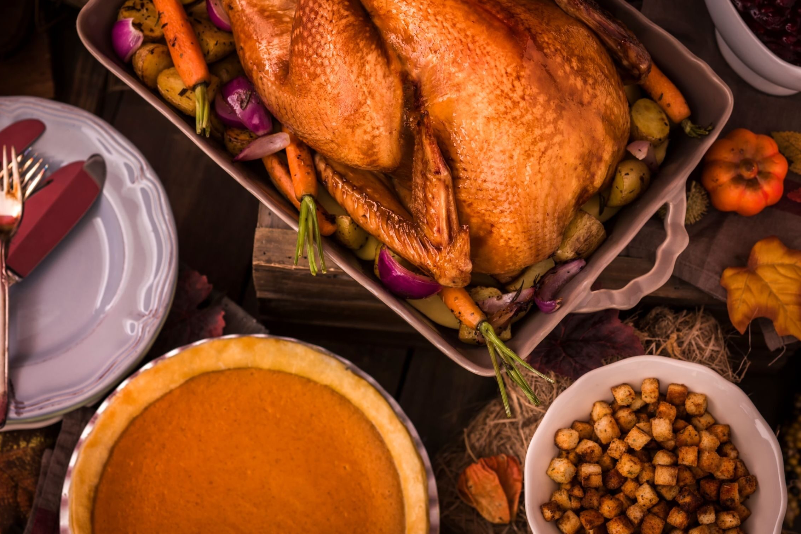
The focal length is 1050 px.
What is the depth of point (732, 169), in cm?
73.1
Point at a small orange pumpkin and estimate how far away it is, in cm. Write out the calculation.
Position in the image: (744, 172)
Edges: (721, 210), (765, 136)
Span in the image = √((765 - 721)² + (210 - 136)²) = 86 px
Actual span ≈ 6.0 cm
Depth = focal length · actual span / span in the image = 1050 · 6.0 / 86 = 73.3 cm
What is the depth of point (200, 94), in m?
0.687
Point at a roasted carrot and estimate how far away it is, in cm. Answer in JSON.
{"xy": [182, 45], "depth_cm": 70.0}
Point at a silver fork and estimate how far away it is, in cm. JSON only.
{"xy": [2, 230], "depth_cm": 73.2}
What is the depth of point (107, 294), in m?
0.759
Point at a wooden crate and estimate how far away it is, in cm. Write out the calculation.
Position in the image: (362, 305)
Edges: (257, 284), (720, 302)
Span in the image = √((720 - 257)² + (302 - 284)²) = 463 px
Actual span ≈ 34.3 cm
Depth = focal length · actual span / span in the image = 1050 · 34.3 / 463 = 77.8 cm
